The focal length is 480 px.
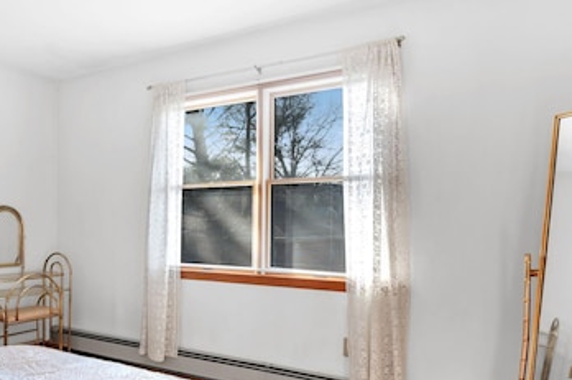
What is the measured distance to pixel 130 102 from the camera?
402cm

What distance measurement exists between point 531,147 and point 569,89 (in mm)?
322

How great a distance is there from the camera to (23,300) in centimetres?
390

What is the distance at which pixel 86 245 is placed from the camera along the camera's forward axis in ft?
13.5

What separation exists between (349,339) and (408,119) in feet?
4.52

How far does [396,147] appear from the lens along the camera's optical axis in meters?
3.05

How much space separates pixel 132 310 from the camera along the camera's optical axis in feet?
12.6

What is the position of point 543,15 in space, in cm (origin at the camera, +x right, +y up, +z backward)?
(130, 89, -288)

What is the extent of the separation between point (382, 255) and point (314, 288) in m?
0.52

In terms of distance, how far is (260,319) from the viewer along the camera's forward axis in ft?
11.2

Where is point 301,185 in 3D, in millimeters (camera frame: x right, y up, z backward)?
(87, 24, -3453)

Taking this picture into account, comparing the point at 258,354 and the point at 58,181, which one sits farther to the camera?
the point at 58,181

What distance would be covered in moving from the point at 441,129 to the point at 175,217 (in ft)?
6.30

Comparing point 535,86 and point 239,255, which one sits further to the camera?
point 239,255

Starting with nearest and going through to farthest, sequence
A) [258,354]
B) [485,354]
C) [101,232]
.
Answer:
[485,354], [258,354], [101,232]

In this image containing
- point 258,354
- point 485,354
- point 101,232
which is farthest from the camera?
point 101,232

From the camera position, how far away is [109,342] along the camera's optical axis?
12.7 ft

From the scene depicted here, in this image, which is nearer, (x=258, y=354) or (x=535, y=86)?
(x=535, y=86)

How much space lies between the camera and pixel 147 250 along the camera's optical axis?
368cm

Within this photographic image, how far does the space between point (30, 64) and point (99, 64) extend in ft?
1.95

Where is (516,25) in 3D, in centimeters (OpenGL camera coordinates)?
(119, 86, -293)

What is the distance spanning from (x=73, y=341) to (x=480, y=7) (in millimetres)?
3951

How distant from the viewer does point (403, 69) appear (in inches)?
123
